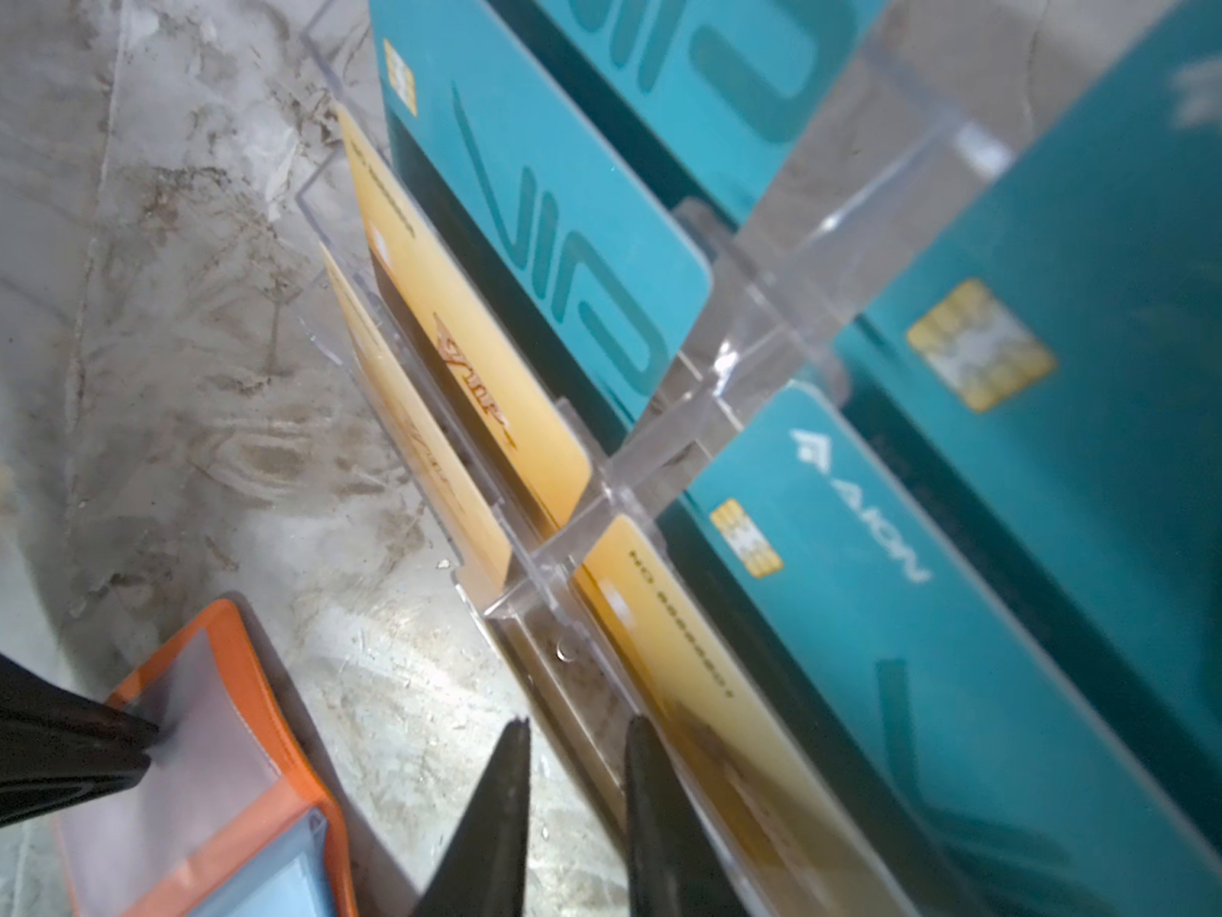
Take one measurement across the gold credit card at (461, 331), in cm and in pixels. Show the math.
Physical size ≈ 8.3 cm
Opposite edges: (350, 168), (577, 501)
Apparent size = √((577 − 350)² + (501 − 168)²) = 403 px
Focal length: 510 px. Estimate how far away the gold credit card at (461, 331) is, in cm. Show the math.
Distance from the camera = focal length × physical size ÷ apparent size = 510 × 8.3 ÷ 403 = 10.5 cm
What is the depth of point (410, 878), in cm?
15.2
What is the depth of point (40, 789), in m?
0.145
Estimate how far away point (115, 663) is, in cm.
18.6
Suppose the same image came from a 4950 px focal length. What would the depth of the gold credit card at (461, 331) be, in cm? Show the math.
Distance from the camera = focal length × physical size ÷ apparent size = 4950 × 8.3 ÷ 403 = 101.9 cm
